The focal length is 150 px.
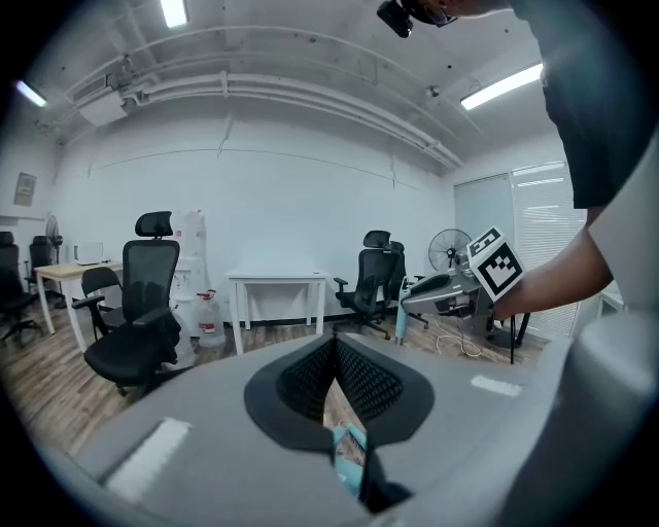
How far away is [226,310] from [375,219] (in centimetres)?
218.2

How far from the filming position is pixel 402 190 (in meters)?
2.180

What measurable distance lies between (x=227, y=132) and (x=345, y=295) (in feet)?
7.779

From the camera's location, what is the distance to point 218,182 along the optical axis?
4.524 feet

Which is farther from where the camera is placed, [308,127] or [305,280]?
[308,127]

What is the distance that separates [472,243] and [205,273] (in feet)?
6.542

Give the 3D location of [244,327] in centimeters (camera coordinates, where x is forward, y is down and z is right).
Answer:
(159.9, 77.4, -99.4)

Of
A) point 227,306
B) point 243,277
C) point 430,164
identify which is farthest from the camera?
point 430,164

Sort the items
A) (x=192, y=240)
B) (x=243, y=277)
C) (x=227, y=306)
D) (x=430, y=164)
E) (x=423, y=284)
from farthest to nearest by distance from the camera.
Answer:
(x=430, y=164)
(x=227, y=306)
(x=192, y=240)
(x=243, y=277)
(x=423, y=284)

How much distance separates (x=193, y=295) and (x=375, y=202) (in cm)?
239.6

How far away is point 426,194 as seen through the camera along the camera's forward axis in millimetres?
2378

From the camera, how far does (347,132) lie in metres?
1.819

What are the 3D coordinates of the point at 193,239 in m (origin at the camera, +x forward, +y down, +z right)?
(1.234, -0.217, -1.346)

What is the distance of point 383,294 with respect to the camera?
1505 millimetres

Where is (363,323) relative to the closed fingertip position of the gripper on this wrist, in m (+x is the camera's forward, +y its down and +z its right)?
(1.656, 0.693, 0.395)

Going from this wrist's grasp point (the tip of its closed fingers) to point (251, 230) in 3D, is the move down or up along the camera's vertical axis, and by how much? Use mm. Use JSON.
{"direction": "up", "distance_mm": 391}

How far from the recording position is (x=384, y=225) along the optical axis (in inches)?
83.04

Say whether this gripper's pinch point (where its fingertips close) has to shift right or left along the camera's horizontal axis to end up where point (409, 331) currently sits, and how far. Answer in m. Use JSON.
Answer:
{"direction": "right", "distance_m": 0.940}

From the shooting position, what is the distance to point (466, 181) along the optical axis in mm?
2020

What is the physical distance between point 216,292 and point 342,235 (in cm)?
161.3

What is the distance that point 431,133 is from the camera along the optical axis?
2.065 meters

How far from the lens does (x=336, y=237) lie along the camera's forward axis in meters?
1.886

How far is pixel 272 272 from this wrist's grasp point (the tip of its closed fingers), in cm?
126.0

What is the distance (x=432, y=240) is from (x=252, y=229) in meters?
2.688

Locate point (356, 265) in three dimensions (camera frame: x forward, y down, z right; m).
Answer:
(2.014, 0.048, 0.346)

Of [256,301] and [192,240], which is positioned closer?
[192,240]

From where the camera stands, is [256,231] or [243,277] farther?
[256,231]
